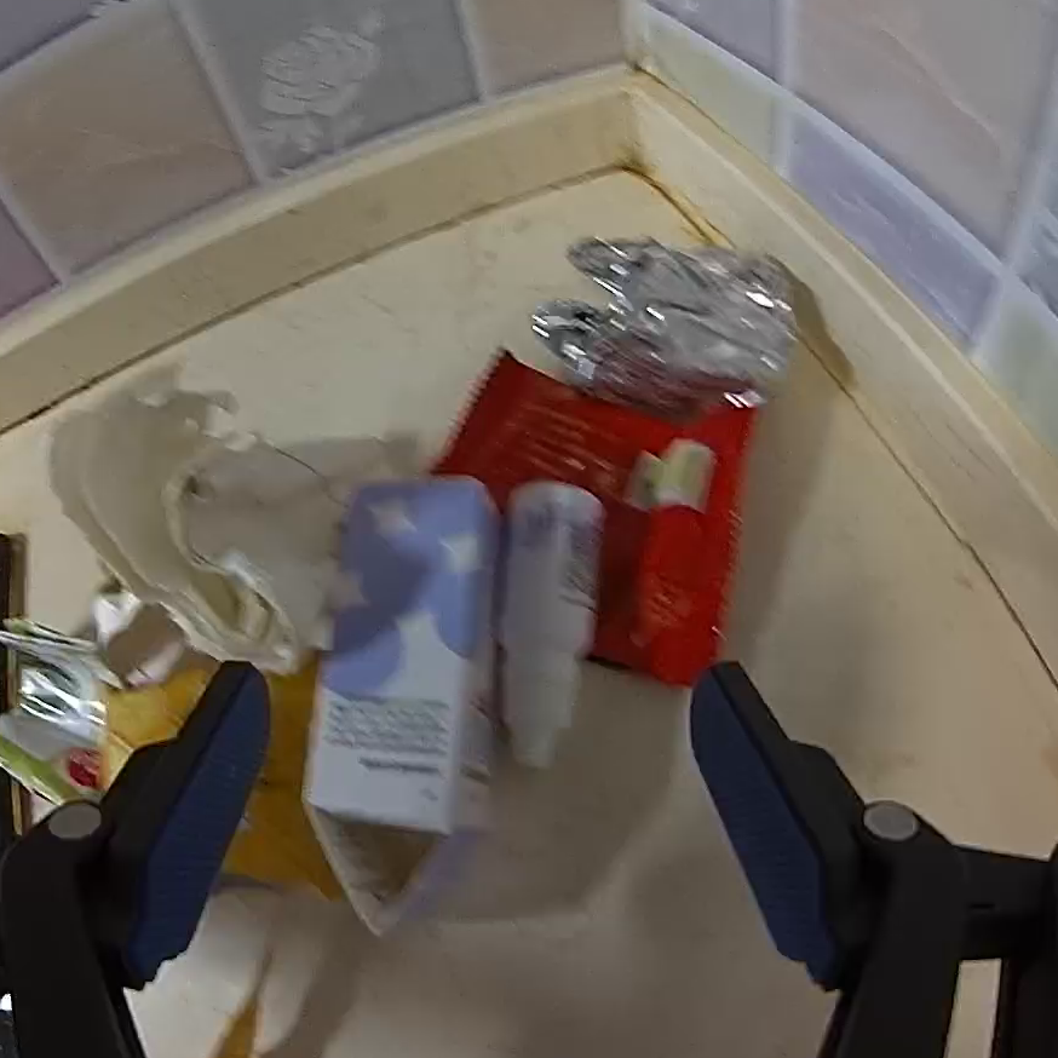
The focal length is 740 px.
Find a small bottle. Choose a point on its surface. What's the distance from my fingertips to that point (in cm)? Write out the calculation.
Where the fingertips would meet: pixel (485, 673), depth ≈ 12.9 cm
Small bottle: pixel (547, 628), depth ≈ 18.0 cm
Ahead = object depth - fingertip depth = 18.0 - 12.9 = 5.1 cm
Right of the fingertips ≈ 1.6 cm
Down from the fingertips ≈ 0.3 cm
Total distance = sqrt(ahead^2 + right^2 + down^2) = sqrt(5.1^2 + 1.6^2 + 0.3^2) = 5.4 cm
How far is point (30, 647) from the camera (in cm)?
21.5
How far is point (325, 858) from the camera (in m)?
0.163
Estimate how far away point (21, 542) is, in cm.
26.2
